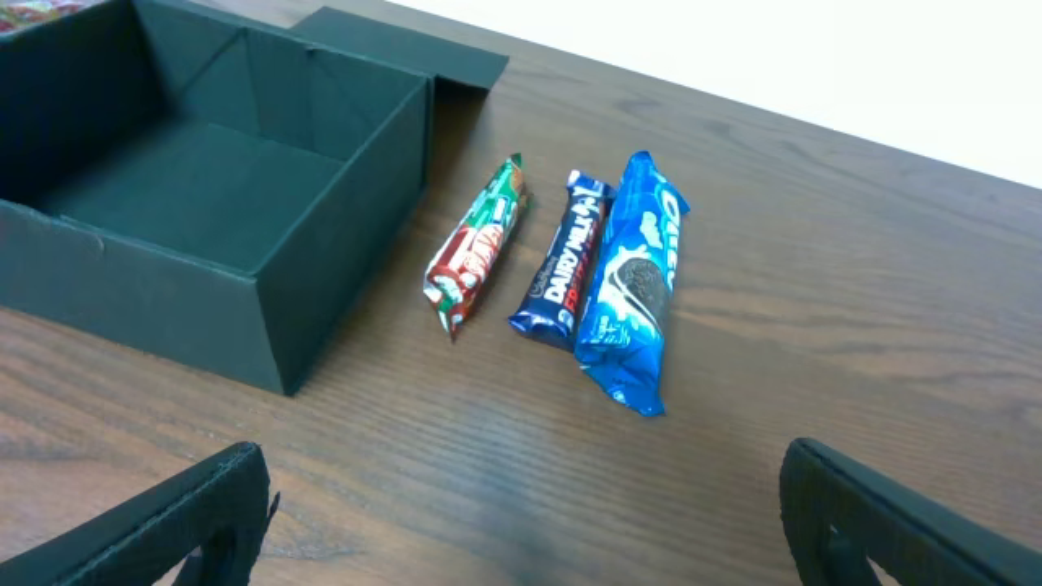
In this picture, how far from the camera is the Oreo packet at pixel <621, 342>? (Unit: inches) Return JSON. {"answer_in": 9.7}
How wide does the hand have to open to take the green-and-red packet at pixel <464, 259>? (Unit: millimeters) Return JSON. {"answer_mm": 27}
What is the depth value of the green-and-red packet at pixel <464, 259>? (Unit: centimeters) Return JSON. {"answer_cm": 28.6}
